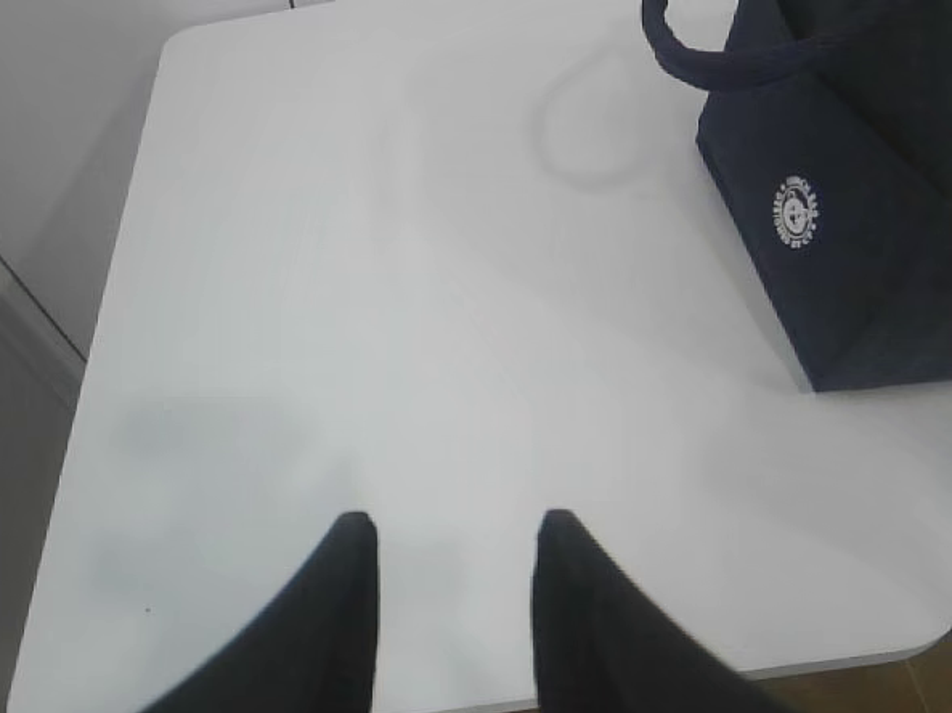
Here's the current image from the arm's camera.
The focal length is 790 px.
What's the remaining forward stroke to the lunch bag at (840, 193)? 254 millimetres
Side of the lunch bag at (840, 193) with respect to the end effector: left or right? right
